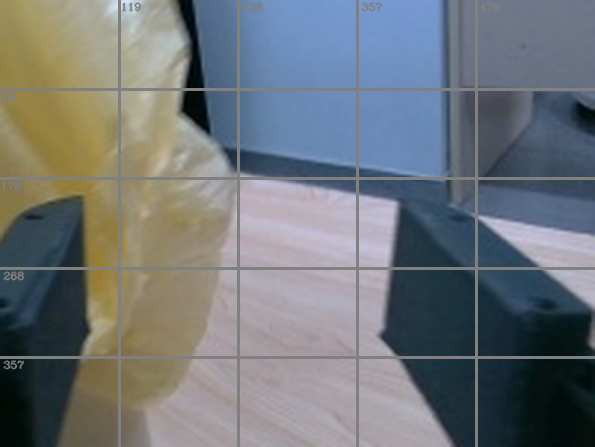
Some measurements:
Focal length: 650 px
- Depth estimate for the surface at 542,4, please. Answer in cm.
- approx. 141.8 cm
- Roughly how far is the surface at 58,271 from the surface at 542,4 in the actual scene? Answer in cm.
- approx. 151.1 cm
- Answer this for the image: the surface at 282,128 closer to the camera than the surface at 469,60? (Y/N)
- N
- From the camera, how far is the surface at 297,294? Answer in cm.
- approx. 46.5 cm
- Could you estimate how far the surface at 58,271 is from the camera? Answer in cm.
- approx. 7.9 cm
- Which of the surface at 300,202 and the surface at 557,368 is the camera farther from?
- the surface at 300,202
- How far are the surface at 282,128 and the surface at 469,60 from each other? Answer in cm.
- approx. 57.2 cm
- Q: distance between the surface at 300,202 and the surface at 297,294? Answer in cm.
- approx. 13.9 cm
